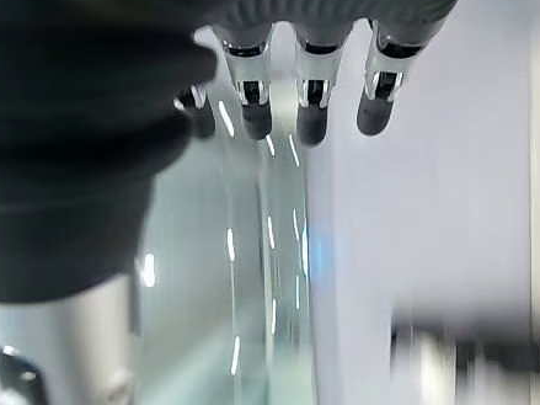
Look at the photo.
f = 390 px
[request] What's the depth to the point at [346, 238]? In mm, please.
[reply] 619
[request] Is it more than 900 mm from the camera to the point at [359, 192]? (Y/N)
[reply] N
[request] Is the point at [470, 148] less than 800 mm away from where the picture was taken? (Y/N)
[reply] Y
[request] What is the distance between the camera and the point at [121, 376]? In mm, please.
[reply] 92
[request] What's nearer the camera in this picture, the point at [132, 187] or the point at [363, 277]?
[reply] point at [132, 187]
[request] From this vantage point, how far off is the point at [314, 352]? In mm, please.
[reply] 651
